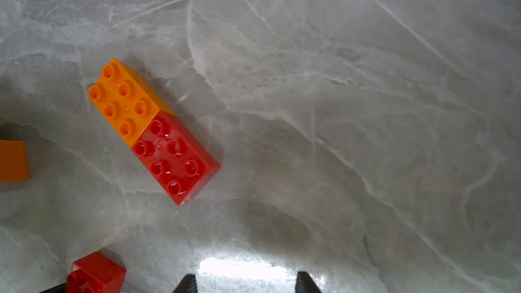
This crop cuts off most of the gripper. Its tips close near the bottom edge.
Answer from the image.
The axial distance from the jaws to the orange lego brick seen at 10,153 is 3.7 in.
The side of the gripper that the orange lego brick seen at 10,153 is on is the left.
To reach the small orange plastic brick seen at 124,98, the hand has to go left.
